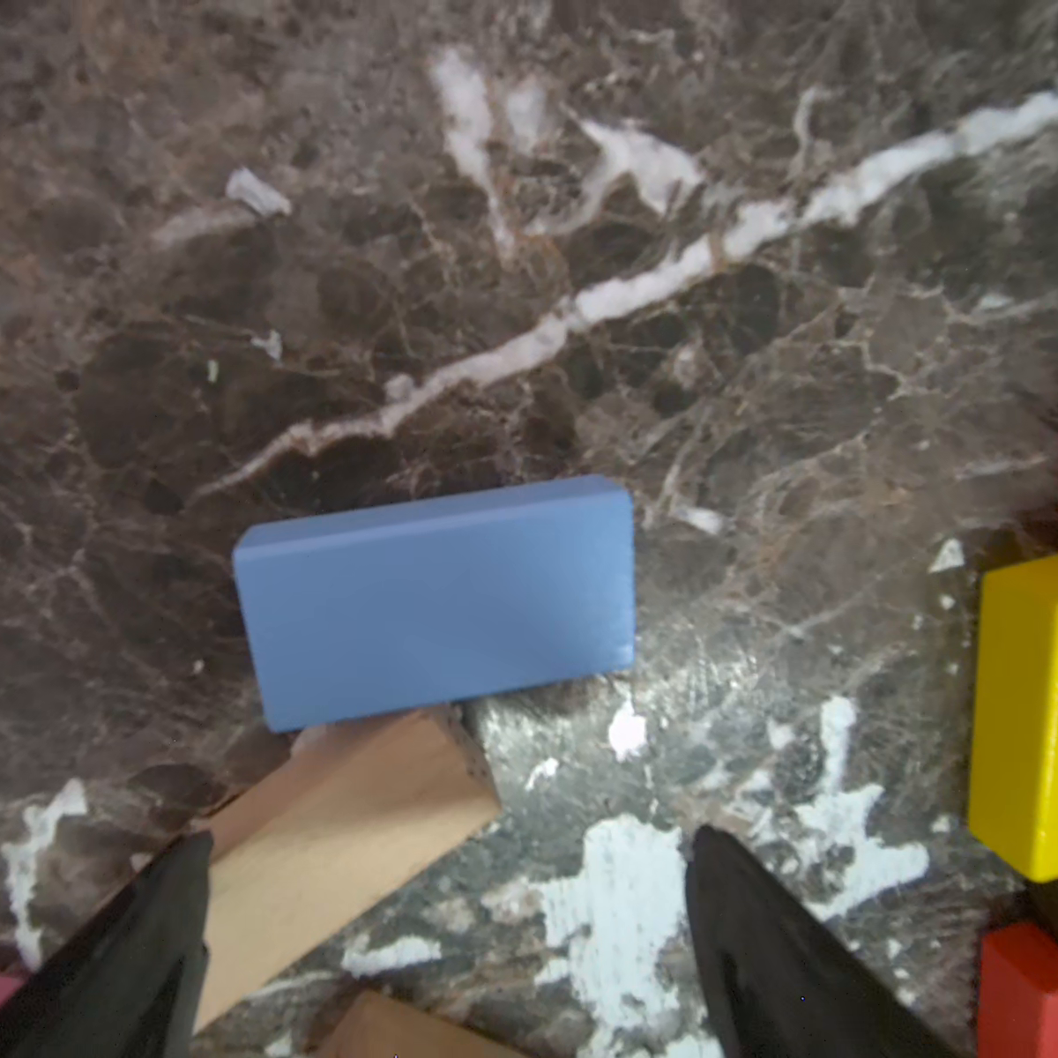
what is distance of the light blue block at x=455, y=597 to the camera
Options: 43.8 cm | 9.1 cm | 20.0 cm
9.1 cm
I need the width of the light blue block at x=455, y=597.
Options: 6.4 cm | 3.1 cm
3.1 cm
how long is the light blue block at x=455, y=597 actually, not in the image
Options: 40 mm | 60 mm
60 mm
